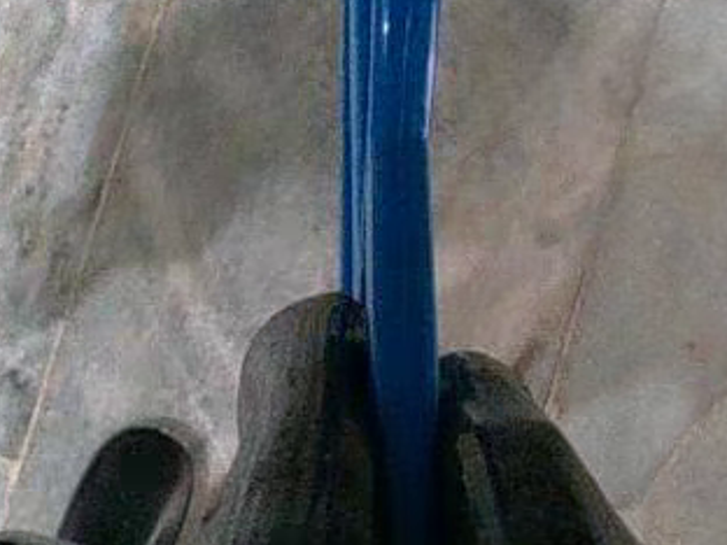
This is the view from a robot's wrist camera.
What depth would a depth sensor at the camera report for the spot at pixel (x=376, y=518)?
68 mm.

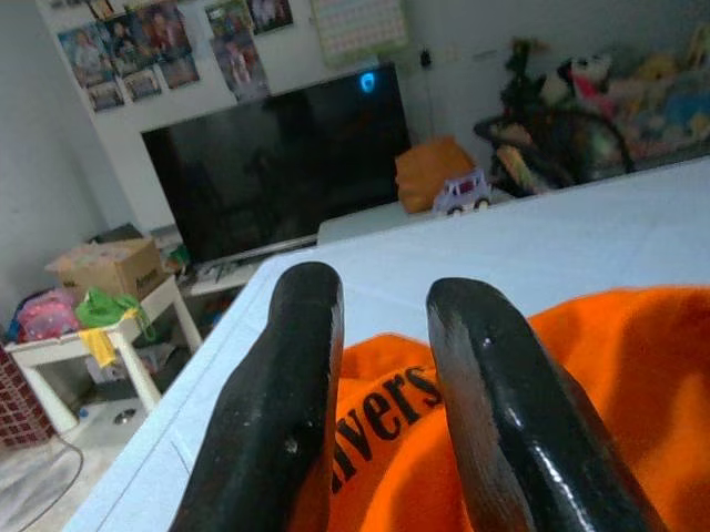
What depth would a depth sensor at the camera report for the spot at pixel (x=447, y=292)?
90 mm.

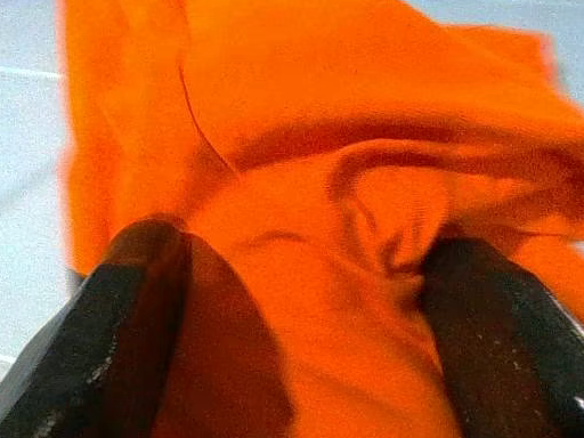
What depth would a depth sensor at the camera report for the spot at pixel (x=249, y=270)?
93 mm.

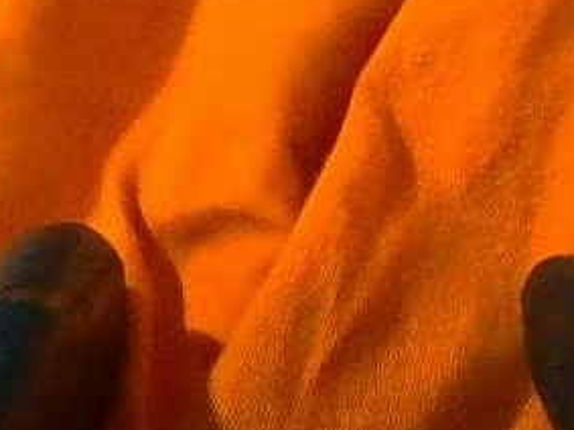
What depth would a depth sensor at the camera report for the spot at pixel (x=76, y=191)?
120 mm.

